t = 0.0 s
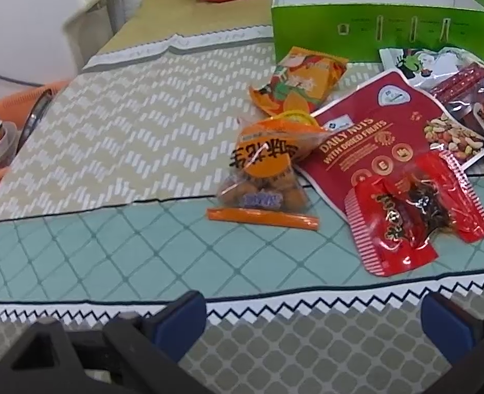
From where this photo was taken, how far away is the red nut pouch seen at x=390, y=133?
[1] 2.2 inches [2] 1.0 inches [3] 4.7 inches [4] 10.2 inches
4
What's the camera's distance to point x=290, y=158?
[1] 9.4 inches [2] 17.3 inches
1
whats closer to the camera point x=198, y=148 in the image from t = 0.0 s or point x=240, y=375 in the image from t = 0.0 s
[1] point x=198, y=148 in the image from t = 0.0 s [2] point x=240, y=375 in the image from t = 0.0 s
2
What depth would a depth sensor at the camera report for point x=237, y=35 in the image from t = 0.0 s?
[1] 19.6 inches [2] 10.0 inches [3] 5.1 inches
1
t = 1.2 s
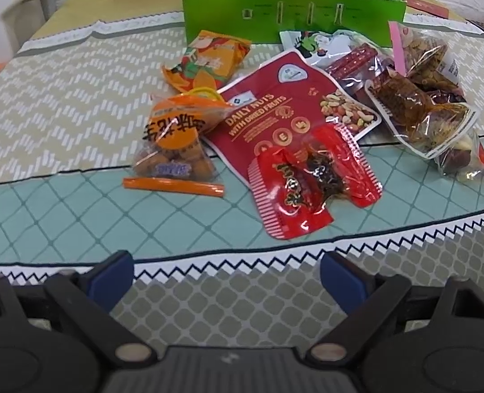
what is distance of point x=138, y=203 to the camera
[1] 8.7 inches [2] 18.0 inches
1
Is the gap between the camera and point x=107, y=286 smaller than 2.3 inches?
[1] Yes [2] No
2
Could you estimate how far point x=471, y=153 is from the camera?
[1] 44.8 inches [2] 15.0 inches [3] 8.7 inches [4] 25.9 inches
3
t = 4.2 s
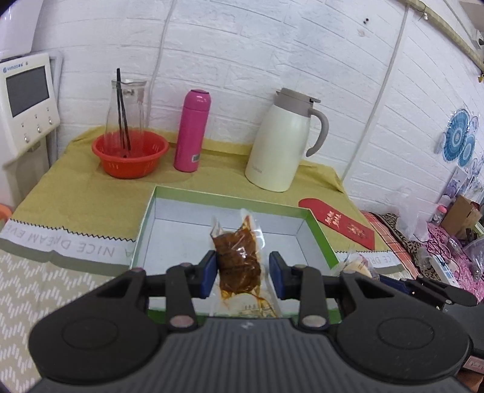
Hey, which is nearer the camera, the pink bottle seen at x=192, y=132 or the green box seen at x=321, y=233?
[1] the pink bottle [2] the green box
2
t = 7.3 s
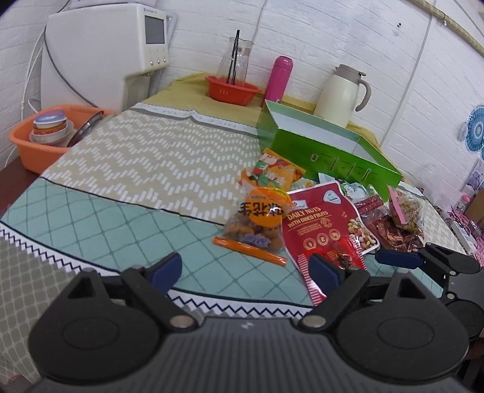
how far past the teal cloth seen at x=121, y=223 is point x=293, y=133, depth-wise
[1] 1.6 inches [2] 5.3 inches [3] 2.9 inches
2
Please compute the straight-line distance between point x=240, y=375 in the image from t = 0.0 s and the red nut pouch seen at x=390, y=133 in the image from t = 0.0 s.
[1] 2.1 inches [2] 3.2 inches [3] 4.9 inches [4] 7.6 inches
4
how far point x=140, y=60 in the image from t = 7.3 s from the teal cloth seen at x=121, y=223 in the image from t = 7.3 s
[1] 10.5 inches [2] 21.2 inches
2
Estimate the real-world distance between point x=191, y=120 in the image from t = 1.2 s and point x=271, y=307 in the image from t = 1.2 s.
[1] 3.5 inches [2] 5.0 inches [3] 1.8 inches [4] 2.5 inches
2
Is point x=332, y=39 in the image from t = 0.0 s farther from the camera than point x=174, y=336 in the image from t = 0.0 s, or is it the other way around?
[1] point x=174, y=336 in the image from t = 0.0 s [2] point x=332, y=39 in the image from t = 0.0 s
2
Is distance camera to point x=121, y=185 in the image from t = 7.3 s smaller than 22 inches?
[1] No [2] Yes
2
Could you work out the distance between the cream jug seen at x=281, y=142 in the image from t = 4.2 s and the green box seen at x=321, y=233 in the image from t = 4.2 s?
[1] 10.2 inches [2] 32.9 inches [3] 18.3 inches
1
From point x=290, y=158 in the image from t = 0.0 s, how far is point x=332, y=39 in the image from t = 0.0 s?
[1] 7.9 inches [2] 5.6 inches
1
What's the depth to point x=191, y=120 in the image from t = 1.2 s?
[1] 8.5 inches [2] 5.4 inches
1
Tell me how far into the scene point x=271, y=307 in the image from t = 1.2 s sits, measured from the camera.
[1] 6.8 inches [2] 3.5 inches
1
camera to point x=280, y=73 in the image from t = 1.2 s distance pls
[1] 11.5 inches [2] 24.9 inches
1
